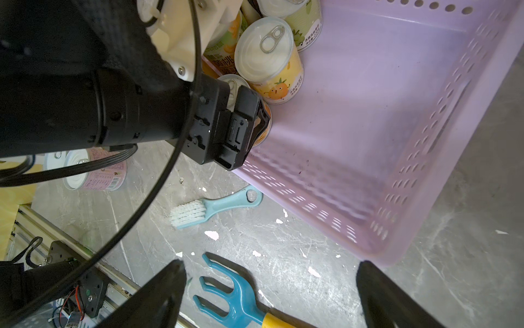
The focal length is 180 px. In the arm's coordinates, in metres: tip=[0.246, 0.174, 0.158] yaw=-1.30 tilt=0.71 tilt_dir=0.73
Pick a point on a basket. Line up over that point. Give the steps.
Basket: pixel (406, 65)
Where the gripper would land: (309, 227)
Offset right in the picture: about 0.119 m
Offset up in the picture: about 0.180 m
Picture right, in the arm's axes = (cos(yaw), sin(yaw)) = (cos(-1.30), sin(-1.30)) = (0.267, -0.964)
Picture up, in the arm's axes = (-sin(yaw), cos(yaw)) = (0.964, 0.267)
Move = offset right * picture right + offset up * picture up = 0.119 * (0.267, -0.964) + 0.180 * (0.964, 0.267) = (0.205, -0.067) m
Target = tip + move = (0.246, 0.174) + (0.205, -0.067) = (0.451, 0.107) m
Distance to move = sqrt(0.205^2 + (-0.067)^2) = 0.216 m
Already lined up (within 0.02 m)? 0.216 >= 0.02, so no
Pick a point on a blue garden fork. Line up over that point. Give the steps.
Blue garden fork: pixel (244, 312)
Where the gripper would land: (309, 227)
Offset right in the picture: about -0.084 m
Offset up in the picture: about -0.103 m
Picture right, in the arm's axes = (cos(yaw), sin(yaw)) = (cos(-1.30), sin(-1.30)) = (0.267, -0.964)
Picture up, in the arm's axes = (-sin(yaw), cos(yaw)) = (0.964, 0.267)
Move = offset right * picture right + offset up * picture up = -0.084 * (0.267, -0.964) + (-0.103) * (0.964, 0.267) = (-0.122, 0.053) m
Target = tip + move = (0.246, 0.174) + (-0.122, 0.053) = (0.124, 0.227) m
Distance to move = sqrt((-0.122)^2 + 0.053^2) = 0.133 m
Already lined up (within 0.02 m)? 0.133 >= 0.02, so no
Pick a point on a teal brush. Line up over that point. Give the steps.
Teal brush: pixel (191, 213)
Where the gripper would land: (309, 227)
Offset right in the picture: about -0.176 m
Offset up in the picture: about 0.010 m
Picture right, in the arm's axes = (cos(yaw), sin(yaw)) = (cos(-1.30), sin(-1.30)) = (0.267, -0.964)
Picture up, in the arm's axes = (-sin(yaw), cos(yaw)) = (0.964, 0.267)
Move = offset right * picture right + offset up * picture up = -0.176 * (0.267, -0.964) + 0.010 * (0.964, 0.267) = (-0.037, 0.172) m
Target = tip + move = (0.246, 0.174) + (-0.037, 0.172) = (0.209, 0.346) m
Distance to move = sqrt((-0.037)^2 + 0.172^2) = 0.176 m
Already lined up (within 0.02 m)? 0.176 >= 0.02, so no
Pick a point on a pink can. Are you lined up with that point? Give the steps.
Pink can: pixel (104, 179)
Where the gripper would land: (309, 227)
Offset right in the picture: about -0.364 m
Offset up in the picture: about 0.062 m
Picture right, in the arm's axes = (cos(yaw), sin(yaw)) = (cos(-1.30), sin(-1.30)) = (0.267, -0.964)
Picture up, in the arm's axes = (-sin(yaw), cos(yaw)) = (0.964, 0.267)
Move = offset right * picture right + offset up * picture up = -0.364 * (0.267, -0.964) + 0.062 * (0.964, 0.267) = (-0.037, 0.367) m
Target = tip + move = (0.246, 0.174) + (-0.037, 0.367) = (0.209, 0.541) m
Distance to move = sqrt((-0.037)^2 + 0.367^2) = 0.369 m
Lined up (within 0.02 m)? 0.369 >= 0.02, so no
